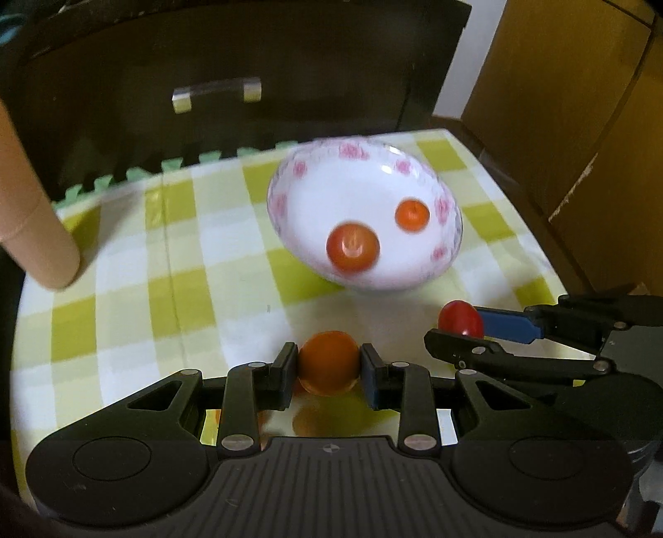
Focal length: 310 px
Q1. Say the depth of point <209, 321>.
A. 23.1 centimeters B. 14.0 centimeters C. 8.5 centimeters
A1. A.

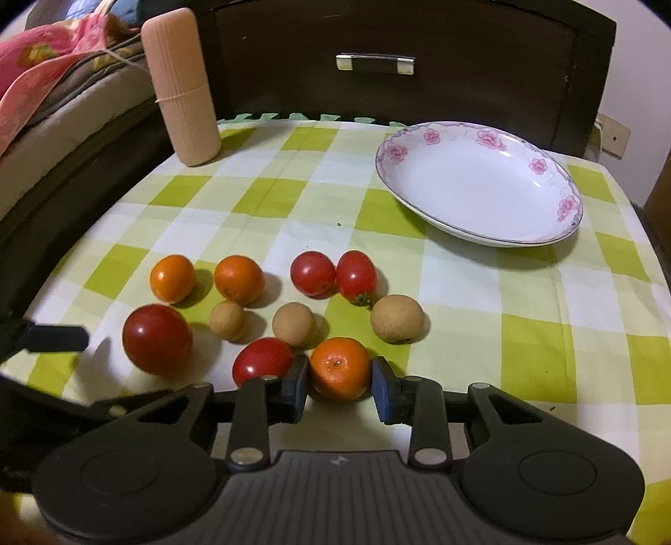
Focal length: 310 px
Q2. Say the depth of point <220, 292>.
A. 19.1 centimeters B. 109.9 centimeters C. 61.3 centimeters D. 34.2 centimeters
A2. A.

